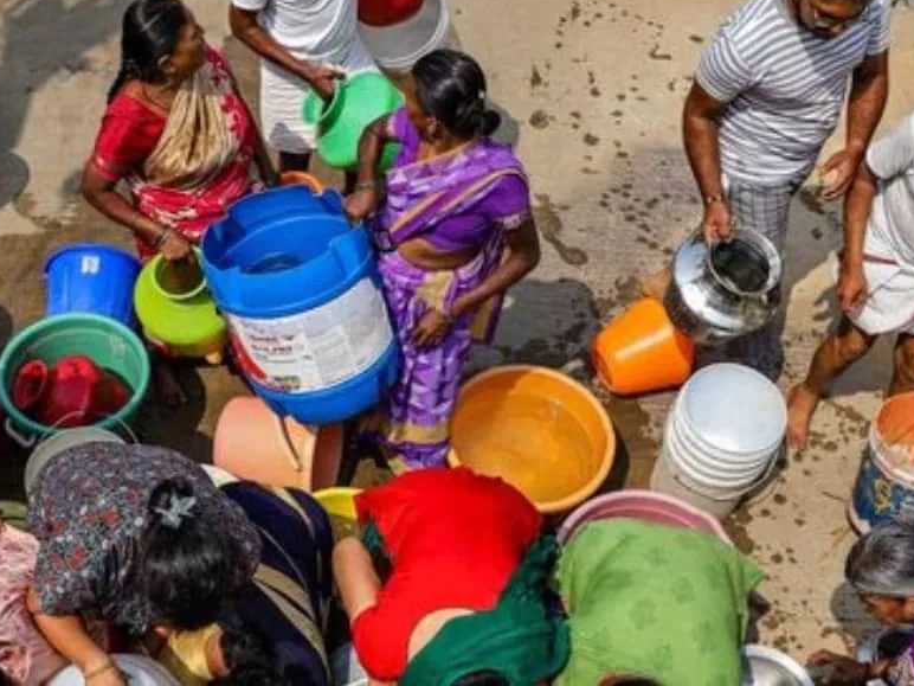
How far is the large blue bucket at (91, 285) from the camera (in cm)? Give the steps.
Opposite edges: (43, 268), (140, 268)
Physical span ~ 33.7 cm
Apparent span = 140 - 43 = 97 px
Focal length ~ 1330 px
Distance from the camera = focal length * physical span / apparent span = 1330 * 33.7 / 97 = 462.1 cm
